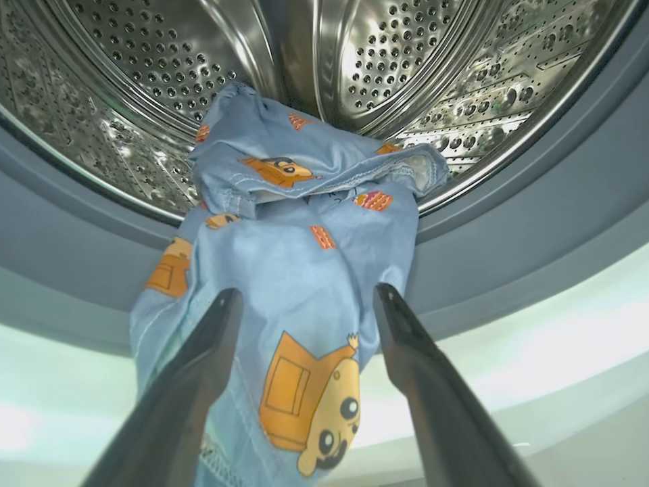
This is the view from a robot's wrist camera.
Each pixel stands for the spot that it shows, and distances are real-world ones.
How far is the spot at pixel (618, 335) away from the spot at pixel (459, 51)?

14.0 inches

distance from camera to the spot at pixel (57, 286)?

4.3 inches

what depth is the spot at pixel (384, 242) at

6.5 inches

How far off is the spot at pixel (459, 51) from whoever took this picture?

15.6 inches

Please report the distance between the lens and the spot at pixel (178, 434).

2.5 inches

